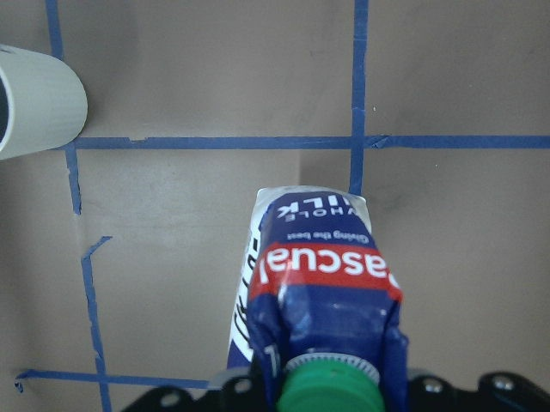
[INFO] the surface at [427, 239] rearward offset from the surface at [502, 22]: 4.8cm
[INFO] distance from camera to the surface at [357, 81]: 31.1cm
[INFO] depth separation the surface at [444, 41] to the surface at [488, 297]: 4.9cm
[INFO] the surface at [220, 103] z distance from camera: 32.6cm
[INFO] the surface at [521, 228] camera range: 32.8cm
[INFO] distance from the surface at [502, 22] to the surface at [488, 297]: 22.2cm
[INFO] point-to-point distance the surface at [357, 81]–the surface at [427, 239]: 14.3cm
